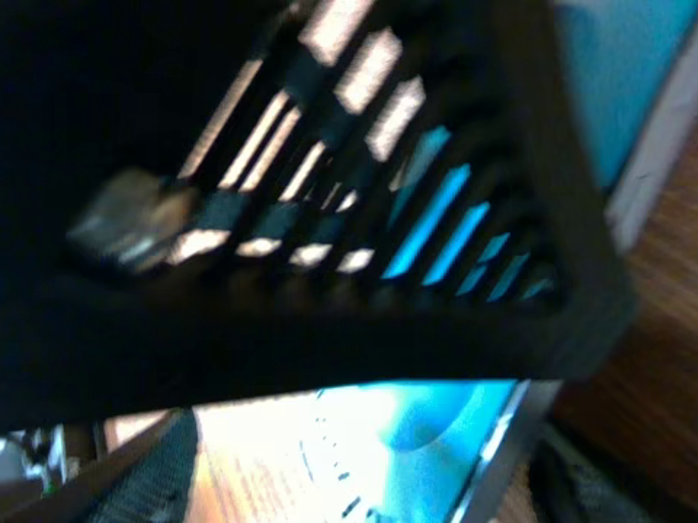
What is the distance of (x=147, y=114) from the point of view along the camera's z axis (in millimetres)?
30

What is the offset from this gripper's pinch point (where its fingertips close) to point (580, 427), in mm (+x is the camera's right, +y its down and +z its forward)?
(46, 0, 2)

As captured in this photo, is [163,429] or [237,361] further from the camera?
[163,429]

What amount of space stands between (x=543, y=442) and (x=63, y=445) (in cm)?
34.7

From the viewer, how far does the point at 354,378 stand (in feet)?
0.149

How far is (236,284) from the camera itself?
39mm

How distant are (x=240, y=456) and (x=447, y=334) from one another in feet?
0.572

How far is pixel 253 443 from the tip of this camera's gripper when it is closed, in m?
0.112

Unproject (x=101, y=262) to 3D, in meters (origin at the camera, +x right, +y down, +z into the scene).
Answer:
(-0.016, 0.000, 0.031)

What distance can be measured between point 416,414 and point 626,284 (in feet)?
0.156

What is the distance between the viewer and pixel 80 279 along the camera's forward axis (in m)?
0.031

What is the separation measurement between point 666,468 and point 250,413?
0.152 metres

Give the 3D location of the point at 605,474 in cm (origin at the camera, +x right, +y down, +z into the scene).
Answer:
(3.7, 3.0, 6.6)

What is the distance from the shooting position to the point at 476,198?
0.048 meters

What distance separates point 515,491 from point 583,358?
2.29 inches

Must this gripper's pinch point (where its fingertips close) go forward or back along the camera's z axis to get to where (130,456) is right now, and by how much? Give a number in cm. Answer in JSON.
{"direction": "back", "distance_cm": 2.3}

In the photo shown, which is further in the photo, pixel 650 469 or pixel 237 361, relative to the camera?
pixel 650 469

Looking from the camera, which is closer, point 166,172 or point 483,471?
point 166,172

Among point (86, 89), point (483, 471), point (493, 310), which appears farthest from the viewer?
point (483, 471)

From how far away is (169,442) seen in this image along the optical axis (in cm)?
8.3

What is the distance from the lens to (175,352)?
3.6 cm

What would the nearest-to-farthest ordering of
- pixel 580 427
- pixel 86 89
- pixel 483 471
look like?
pixel 86 89, pixel 483 471, pixel 580 427

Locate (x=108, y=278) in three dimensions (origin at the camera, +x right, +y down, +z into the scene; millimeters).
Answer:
(-16, 1, 32)

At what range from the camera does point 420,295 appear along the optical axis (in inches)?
1.93

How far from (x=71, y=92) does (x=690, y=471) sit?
4.13 inches

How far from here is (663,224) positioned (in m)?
0.089

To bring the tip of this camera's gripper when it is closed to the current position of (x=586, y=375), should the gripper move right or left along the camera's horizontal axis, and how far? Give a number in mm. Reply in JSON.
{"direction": "right", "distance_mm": 31}
